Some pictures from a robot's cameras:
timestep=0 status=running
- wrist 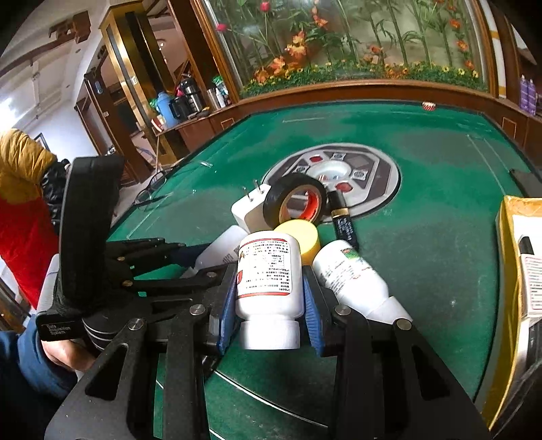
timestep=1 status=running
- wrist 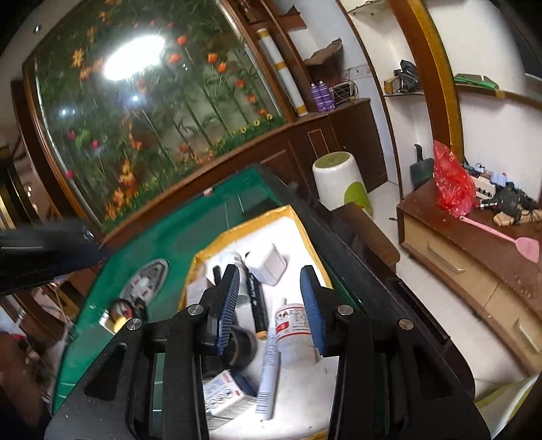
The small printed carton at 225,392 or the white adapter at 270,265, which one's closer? The small printed carton is closer.
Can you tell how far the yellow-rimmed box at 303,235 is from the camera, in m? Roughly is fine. The camera is 0.26 m from the yellow-rimmed box at 303,235.
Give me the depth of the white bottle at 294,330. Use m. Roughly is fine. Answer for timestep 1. Approximately 0.17 m.
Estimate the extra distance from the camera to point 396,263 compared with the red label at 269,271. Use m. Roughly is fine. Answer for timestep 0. That's about 0.05 m.
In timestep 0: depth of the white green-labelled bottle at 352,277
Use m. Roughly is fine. About 0.12 m from the camera.
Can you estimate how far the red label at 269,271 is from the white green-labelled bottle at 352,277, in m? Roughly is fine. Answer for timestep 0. approx 0.06 m
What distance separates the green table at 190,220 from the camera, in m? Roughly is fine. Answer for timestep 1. It's roughly 0.63 m from the lens.
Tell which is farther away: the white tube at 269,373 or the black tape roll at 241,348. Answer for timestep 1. The black tape roll sits farther back.
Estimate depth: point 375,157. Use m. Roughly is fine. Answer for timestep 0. The depth is 0.27 m.
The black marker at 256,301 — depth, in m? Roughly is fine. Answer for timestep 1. 0.24 m from the camera.
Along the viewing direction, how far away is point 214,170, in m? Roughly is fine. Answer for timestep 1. Depth: 1.37 m.
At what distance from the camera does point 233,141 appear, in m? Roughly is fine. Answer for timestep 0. Around 0.52 m.
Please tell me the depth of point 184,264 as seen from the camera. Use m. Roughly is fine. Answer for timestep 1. That's 0.43 m.
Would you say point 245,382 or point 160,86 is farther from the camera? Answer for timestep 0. Point 160,86, by depth.
